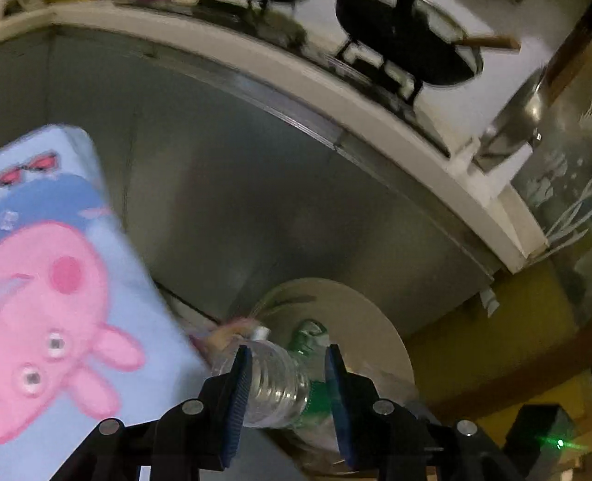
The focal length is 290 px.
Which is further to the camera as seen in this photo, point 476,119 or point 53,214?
point 476,119

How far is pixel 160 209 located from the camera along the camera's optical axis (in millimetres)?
592

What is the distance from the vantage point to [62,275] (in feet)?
0.526

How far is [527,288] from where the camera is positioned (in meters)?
0.375

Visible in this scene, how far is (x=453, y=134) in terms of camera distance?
0.768 meters

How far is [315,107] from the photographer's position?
372mm

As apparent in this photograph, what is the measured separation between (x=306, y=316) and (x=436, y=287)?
11.41 inches

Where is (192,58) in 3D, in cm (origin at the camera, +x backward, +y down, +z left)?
(-37.4, -30.4, 16.2)

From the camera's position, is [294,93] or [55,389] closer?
[55,389]

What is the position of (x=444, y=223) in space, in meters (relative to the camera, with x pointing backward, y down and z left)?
(-0.413, -0.034, -0.238)

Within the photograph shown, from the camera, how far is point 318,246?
51.9 cm

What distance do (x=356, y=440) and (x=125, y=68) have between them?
2.040ft

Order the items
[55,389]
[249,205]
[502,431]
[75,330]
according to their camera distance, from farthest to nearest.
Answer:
[249,205] → [502,431] → [75,330] → [55,389]

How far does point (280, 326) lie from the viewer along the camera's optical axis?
337 millimetres

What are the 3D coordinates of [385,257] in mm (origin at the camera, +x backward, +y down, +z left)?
(-487, 28, -158)

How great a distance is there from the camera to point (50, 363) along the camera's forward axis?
123 millimetres

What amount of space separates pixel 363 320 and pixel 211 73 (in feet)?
1.418

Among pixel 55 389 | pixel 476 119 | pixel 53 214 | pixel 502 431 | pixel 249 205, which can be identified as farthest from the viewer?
pixel 476 119

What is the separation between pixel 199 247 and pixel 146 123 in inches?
12.00

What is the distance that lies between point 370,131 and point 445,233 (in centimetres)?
20.3

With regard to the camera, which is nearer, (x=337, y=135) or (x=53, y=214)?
(x=53, y=214)

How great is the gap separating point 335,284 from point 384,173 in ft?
0.629

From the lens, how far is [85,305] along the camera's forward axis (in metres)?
0.160
